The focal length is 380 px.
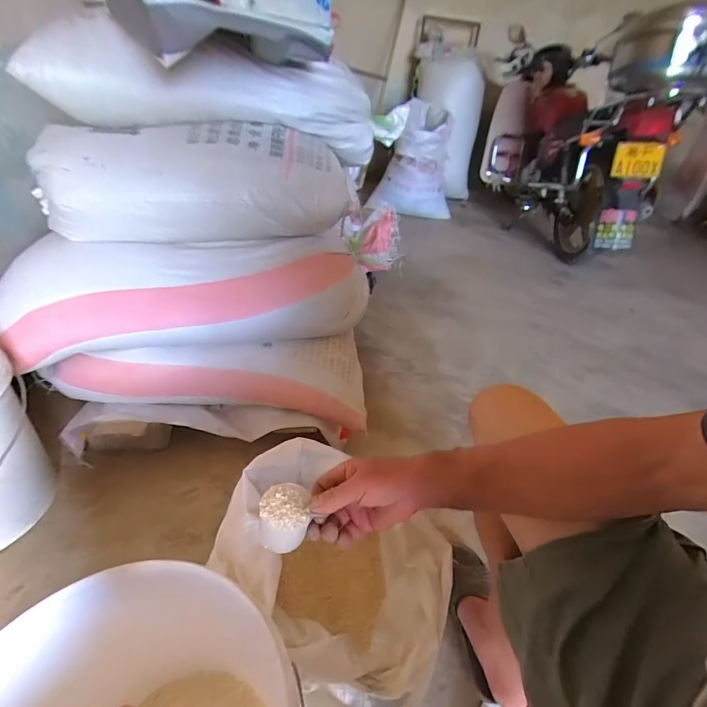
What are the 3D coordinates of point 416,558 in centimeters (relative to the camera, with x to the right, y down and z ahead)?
(9.6, 31.5, 58.4)

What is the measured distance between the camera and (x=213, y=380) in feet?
2.826

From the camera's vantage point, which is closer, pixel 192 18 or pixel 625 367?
pixel 192 18

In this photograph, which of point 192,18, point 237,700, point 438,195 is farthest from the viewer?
point 438,195

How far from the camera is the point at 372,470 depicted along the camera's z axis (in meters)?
0.413

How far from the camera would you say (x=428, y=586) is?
0.548m

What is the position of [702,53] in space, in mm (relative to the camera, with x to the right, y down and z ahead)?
(1171, -1009, 1275)

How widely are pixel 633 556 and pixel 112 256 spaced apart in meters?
0.985

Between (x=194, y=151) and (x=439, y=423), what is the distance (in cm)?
91.4

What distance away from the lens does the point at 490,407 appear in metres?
0.556

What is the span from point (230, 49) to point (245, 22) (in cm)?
17.0

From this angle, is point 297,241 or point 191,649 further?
point 297,241

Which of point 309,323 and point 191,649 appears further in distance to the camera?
point 309,323

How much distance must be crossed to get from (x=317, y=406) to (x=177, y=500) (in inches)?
14.01

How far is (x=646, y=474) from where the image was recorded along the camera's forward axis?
1.104 feet

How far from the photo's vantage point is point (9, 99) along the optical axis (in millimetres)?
1102

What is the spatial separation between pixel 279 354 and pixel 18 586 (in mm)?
622

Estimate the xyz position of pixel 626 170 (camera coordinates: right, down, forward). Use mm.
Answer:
(1163, -779, 1617)

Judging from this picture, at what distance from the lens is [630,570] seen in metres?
0.377

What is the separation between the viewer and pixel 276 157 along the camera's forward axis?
790 millimetres

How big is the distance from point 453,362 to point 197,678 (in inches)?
41.70

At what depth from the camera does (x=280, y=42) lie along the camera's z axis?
2.295ft

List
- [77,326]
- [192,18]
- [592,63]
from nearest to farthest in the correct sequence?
[192,18] < [77,326] < [592,63]
